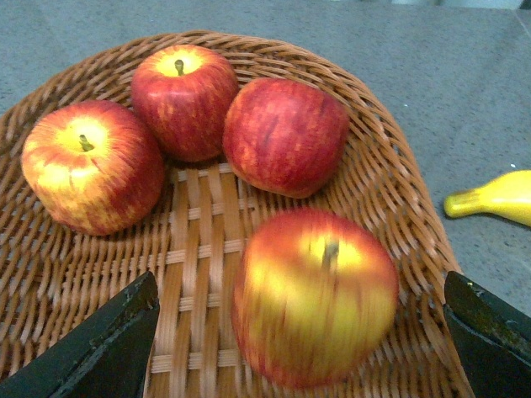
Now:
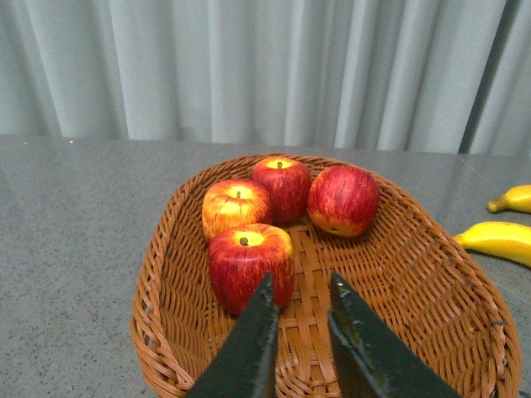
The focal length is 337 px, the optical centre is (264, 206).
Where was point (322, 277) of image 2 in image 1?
[236, 270]
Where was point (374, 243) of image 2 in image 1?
[333, 208]
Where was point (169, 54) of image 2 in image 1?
out of view
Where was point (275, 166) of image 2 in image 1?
[171, 68]
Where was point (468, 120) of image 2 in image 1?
out of view
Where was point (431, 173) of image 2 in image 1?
[464, 51]
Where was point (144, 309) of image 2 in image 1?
out of view
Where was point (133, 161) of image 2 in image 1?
[18, 28]
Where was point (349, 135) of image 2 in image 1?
out of view
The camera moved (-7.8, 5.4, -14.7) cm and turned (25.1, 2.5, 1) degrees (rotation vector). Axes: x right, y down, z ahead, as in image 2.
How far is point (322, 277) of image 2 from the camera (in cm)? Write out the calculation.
Same point in image 1: (236, 270)
Lens distortion: small
With the camera's turn undone = (236, 270) rotated by (-25.1, -2.5, -1) degrees = (216, 451)
Parallax in y = 451 - 277 = 174 px
Pixels from centre = 451 - 206 = 245 px
Depth = (focal length * move down - pixels from centre * move ahead) / parallax = (337 * 5.4 - 245 * (-14.7)) / 174 = (1819.8 - (-3601.5)) / 174 = 5421.3 / 174 = 31.2 cm
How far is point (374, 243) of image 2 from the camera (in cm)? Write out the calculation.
Same point in image 1: (333, 208)
Lens distortion: small
With the camera's turn undone = (333, 208) rotated by (-25.1, -2.5, -1) degrees = (325, 364)
Parallax in y = 364 - 243 = 121 px
Pixels from centre = 364 - 206 = 158 px
Depth = (focal length * move down - pixels from centre * move ahead) / parallax = (337 * 5.4 - 158 * (-14.7)) / 121 = (1819.8 - (-2322.6)) / 121 = 4142.4 / 121 = 34.2 cm
